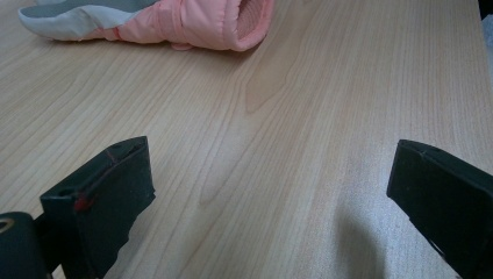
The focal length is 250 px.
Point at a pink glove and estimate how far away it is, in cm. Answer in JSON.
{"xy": [214, 24], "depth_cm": 15.0}
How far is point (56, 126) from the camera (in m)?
0.15
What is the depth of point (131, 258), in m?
0.10
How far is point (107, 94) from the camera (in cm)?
16.5
